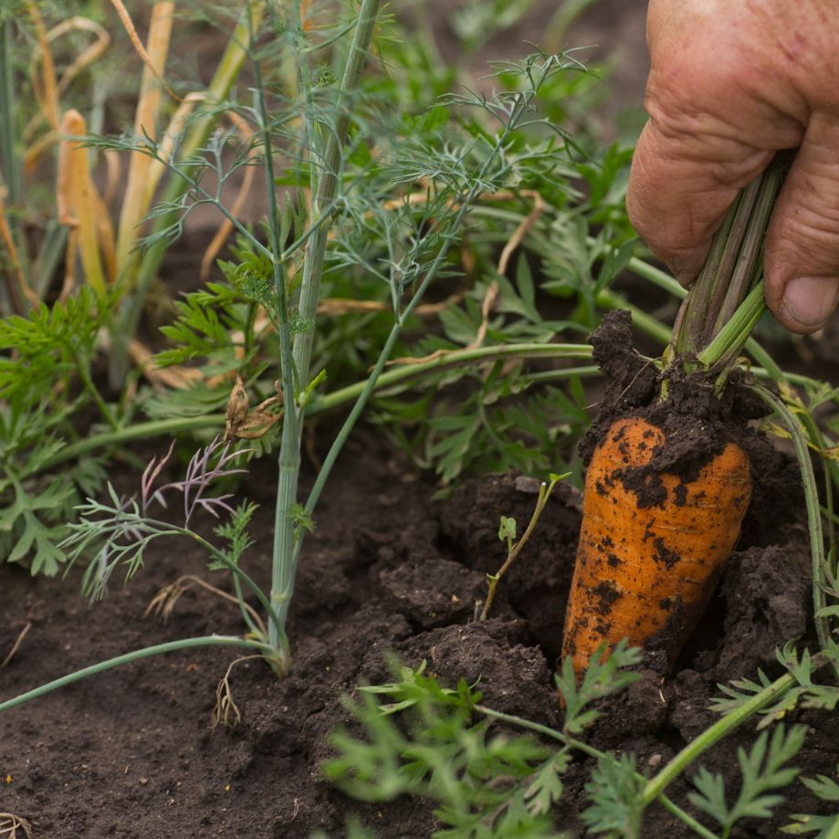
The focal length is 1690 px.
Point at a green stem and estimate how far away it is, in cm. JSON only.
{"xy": [335, 395], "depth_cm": 47.8}
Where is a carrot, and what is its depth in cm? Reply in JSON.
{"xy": [651, 543], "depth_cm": 41.6}
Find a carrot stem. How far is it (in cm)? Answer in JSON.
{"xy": [730, 280], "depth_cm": 41.5}
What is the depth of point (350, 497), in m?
0.51
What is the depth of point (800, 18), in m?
0.37
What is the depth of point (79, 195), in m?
0.53
